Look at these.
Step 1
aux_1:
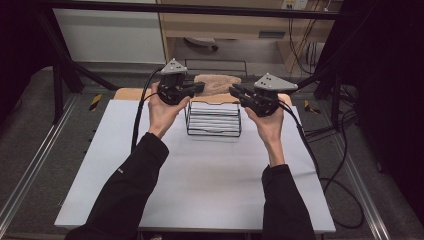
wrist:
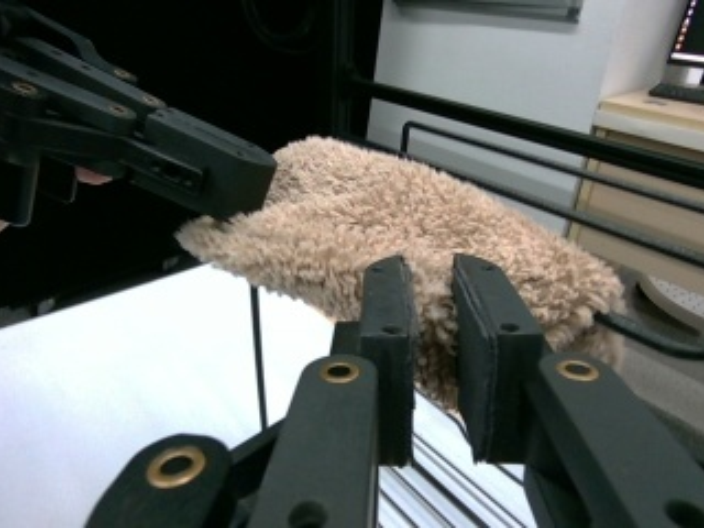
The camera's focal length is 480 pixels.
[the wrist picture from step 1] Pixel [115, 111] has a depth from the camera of 14.6 centimeters.
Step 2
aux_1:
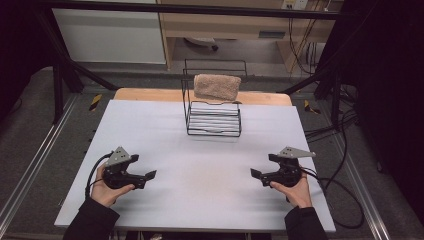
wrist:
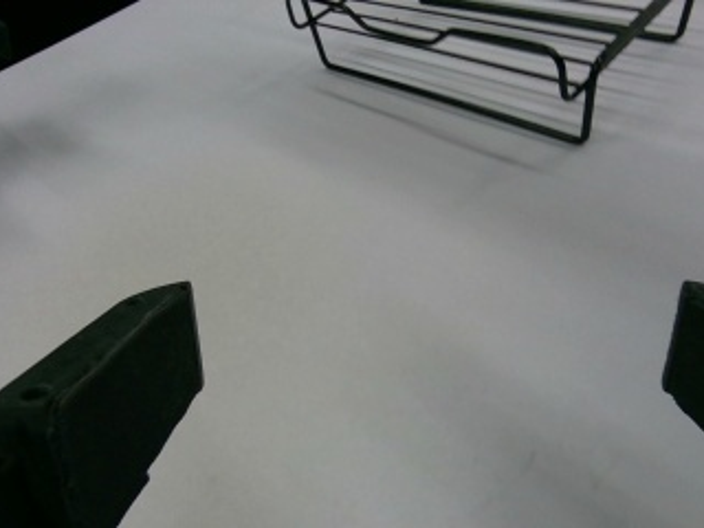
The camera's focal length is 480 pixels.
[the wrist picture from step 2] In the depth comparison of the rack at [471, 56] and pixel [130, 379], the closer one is pixel [130, 379].
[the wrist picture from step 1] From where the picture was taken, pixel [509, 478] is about 36.9 centimeters away.
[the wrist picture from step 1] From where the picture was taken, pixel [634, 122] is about 111.2 centimeters away.
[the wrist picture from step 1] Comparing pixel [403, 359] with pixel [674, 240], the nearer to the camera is pixel [403, 359].
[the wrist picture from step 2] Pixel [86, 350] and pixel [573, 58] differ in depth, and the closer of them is pixel [86, 350].
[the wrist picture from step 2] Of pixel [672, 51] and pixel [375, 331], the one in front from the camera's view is pixel [375, 331].
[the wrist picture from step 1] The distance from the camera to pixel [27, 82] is 13.8 centimeters.
